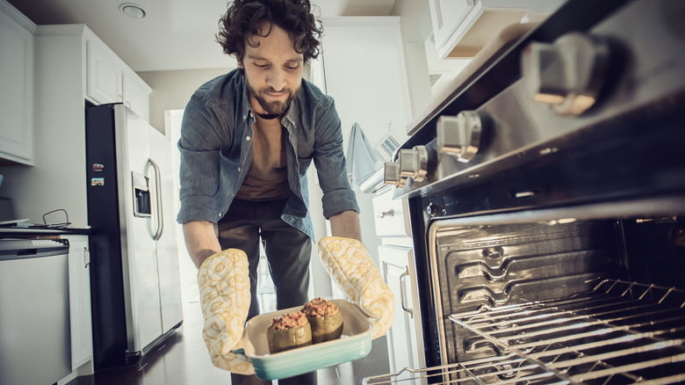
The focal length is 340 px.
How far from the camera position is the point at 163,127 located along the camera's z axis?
3.97 m

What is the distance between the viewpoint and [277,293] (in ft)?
4.01

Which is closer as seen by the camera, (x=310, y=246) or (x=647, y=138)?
(x=647, y=138)

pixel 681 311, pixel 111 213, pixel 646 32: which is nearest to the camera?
pixel 646 32

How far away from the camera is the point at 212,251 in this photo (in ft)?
2.83

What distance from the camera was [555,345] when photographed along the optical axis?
2.33 feet

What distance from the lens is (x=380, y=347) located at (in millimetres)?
2152

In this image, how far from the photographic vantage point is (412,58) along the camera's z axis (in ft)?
9.27

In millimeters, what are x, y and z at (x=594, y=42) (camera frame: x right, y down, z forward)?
(194, -115, 260)

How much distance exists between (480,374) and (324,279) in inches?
118

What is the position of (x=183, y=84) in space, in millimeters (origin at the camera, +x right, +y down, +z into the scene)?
(-1930, -1303, 4086)

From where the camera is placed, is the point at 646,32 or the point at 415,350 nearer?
the point at 646,32

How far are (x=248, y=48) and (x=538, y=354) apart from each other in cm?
102

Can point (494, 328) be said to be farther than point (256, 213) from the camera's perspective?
No

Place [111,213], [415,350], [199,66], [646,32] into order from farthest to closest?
[199,66], [111,213], [415,350], [646,32]

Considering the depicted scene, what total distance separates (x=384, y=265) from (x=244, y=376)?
2.07ft

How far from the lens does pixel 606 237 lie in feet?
2.46

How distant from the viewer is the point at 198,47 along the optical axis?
3693 mm

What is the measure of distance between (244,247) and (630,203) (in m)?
1.07

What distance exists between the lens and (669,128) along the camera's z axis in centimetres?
23

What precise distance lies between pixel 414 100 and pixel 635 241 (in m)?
2.29

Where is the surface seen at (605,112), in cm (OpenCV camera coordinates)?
(20, -6, 25)

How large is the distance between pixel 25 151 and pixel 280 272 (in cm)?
243
